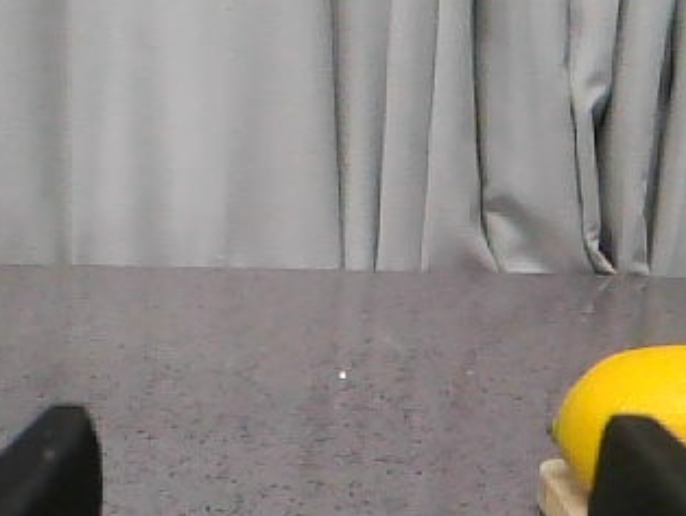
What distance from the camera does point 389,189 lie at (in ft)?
2.557

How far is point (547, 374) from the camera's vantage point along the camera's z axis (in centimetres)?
61.4

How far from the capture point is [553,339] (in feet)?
2.196

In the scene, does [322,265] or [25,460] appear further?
[322,265]

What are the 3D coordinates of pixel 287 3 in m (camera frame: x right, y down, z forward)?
(-0.039, -0.176, 0.735)

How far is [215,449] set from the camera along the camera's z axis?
19.97 inches

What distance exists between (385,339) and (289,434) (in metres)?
0.144

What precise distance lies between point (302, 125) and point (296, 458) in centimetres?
32.0

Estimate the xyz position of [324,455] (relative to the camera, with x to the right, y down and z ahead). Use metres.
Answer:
(-0.009, 0.091, 0.507)

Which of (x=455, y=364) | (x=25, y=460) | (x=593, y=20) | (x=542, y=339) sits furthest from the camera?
(x=593, y=20)

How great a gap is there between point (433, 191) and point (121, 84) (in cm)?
23.8

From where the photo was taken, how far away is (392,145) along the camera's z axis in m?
0.768

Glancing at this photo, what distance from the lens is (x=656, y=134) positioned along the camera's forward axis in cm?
78.7

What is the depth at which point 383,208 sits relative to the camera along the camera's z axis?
78.5cm

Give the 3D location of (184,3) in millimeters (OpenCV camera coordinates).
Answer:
(-111, -179, 746)

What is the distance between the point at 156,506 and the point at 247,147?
356mm

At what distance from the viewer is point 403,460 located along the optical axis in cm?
50.5

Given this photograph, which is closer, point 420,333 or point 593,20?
point 420,333

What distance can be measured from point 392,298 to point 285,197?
112 millimetres

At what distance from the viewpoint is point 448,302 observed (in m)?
0.729

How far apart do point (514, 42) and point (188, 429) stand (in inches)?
14.90

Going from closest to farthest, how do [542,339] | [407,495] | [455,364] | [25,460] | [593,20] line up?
1. [25,460]
2. [407,495]
3. [455,364]
4. [542,339]
5. [593,20]
